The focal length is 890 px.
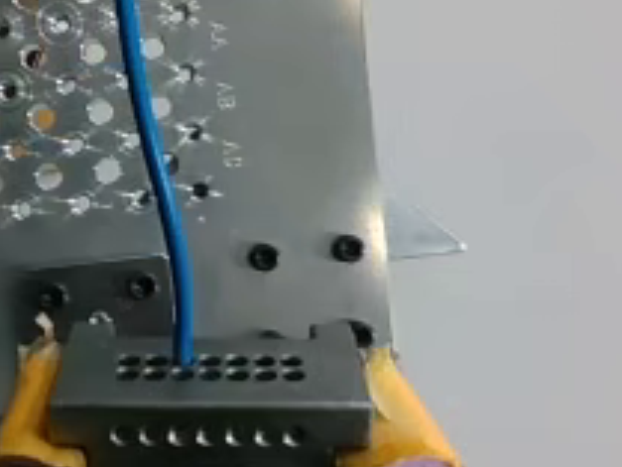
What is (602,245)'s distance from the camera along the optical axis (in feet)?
1.16

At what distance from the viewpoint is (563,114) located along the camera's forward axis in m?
0.35

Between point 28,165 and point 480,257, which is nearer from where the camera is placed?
point 28,165

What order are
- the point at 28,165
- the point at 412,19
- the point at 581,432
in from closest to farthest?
the point at 28,165, the point at 412,19, the point at 581,432

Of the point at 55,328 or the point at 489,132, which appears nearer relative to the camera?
the point at 55,328

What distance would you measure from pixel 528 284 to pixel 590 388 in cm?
4.9

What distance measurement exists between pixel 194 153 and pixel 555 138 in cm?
13.6

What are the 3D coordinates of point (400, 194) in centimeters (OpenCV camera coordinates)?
(3.2, -1.4, 33.3)

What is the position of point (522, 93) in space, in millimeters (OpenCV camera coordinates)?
(76, -51, 342)

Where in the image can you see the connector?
(212, 403)

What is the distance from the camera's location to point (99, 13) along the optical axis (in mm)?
294

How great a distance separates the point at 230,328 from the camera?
0.30 metres

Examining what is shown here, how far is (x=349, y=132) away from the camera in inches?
12.26

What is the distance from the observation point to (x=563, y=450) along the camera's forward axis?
1.178 ft

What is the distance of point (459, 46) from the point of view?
335mm

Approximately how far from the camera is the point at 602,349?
358mm

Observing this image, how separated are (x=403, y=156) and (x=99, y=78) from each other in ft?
0.37

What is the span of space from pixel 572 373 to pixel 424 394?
0.188 ft
